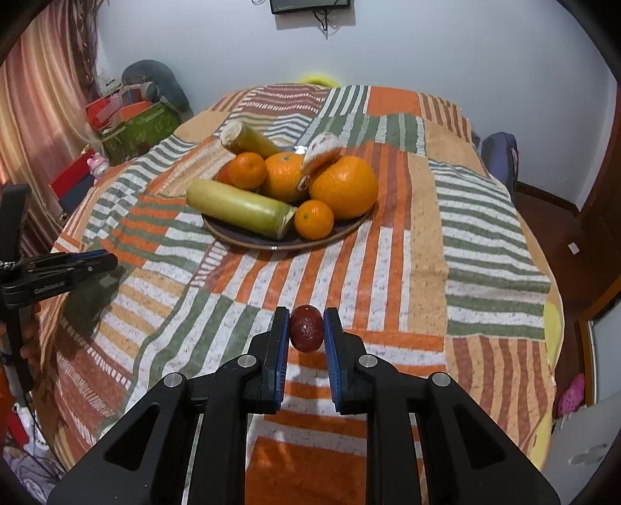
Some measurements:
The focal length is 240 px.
What's the depth of the spot at pixel (231,82) in this frame? Round it. Tell me briefly.
=> Around 113 centimetres.
The spot at pixel (231,82) from the spot at pixel (507,270), distance? Round it. Tell me briefly.
=> Roughly 158 centimetres.
How far is the dark plate at (271,244) located from the spot at pixel (432,261)? Round it. Answer in a sentence.
=> My estimate is 14 centimetres.
What's the depth of the dark plate at (271,244) in this frame? Round it. Tell me briefly.
=> About 21 centimetres.
Which has the larger depth value, the spot at pixel (369,204) or the spot at pixel (436,100)? Answer in a sentence.
=> It's the spot at pixel (436,100).
From the camera's point of view, is the spot at pixel (272,234) more than 10 centimetres away?
=> yes
I'm wondering how far the spot at pixel (257,167) is from the spot at pixel (436,100). Round it. Answer in a sentence.
=> It comes to 48 centimetres.
